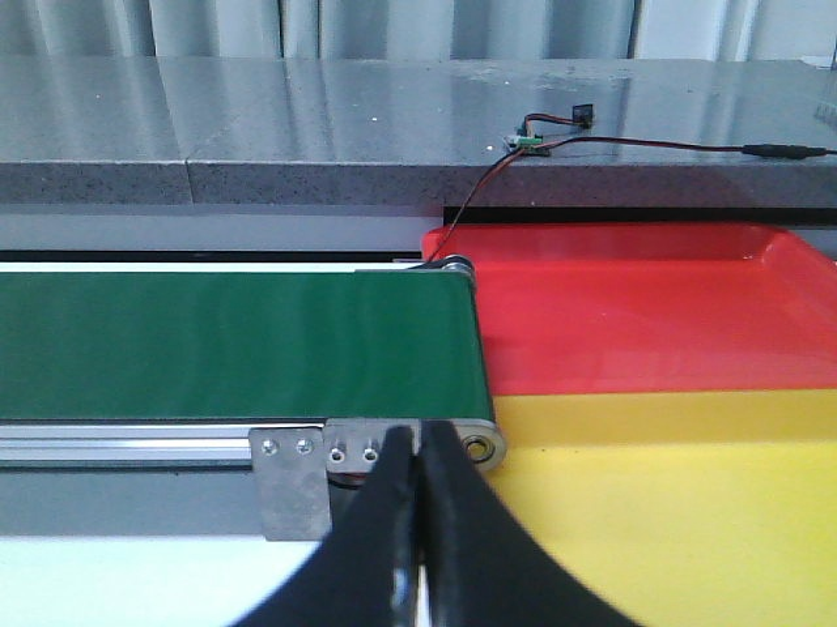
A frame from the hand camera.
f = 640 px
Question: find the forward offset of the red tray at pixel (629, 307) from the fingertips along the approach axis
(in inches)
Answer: 15.0

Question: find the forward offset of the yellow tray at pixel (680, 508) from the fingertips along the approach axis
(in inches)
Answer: 6.9

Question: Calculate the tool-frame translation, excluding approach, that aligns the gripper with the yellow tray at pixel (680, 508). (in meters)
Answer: 0.131 right, then 0.145 down

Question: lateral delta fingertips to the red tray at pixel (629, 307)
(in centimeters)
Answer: 16.5 right

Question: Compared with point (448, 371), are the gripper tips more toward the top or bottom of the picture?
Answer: bottom

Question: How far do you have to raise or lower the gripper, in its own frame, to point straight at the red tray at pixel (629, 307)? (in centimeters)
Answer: 11.6 down

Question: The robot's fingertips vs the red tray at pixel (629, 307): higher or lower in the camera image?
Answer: lower

